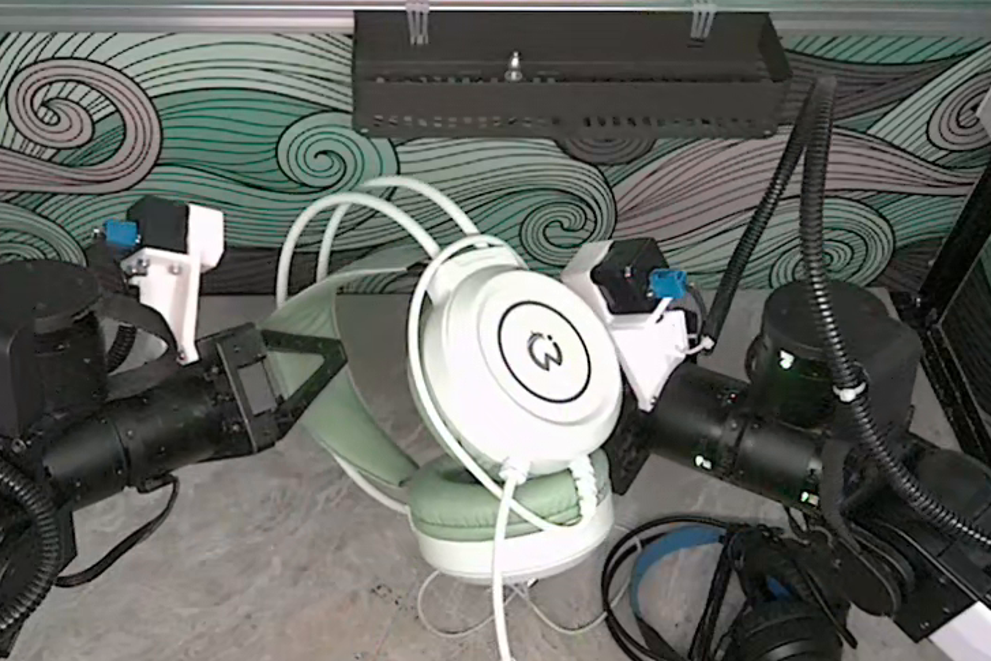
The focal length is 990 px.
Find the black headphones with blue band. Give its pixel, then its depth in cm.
(751, 645), 86.7 cm
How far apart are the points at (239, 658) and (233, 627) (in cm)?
3.2
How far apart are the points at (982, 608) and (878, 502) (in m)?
0.064
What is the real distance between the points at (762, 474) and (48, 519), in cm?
35.7
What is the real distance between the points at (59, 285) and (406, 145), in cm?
73.4
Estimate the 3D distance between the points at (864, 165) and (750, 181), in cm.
13.2
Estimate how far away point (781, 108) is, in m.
0.922
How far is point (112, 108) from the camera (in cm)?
108.9
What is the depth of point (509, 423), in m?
0.431
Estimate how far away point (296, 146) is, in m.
1.134
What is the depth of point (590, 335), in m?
0.469
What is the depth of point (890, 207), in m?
1.203
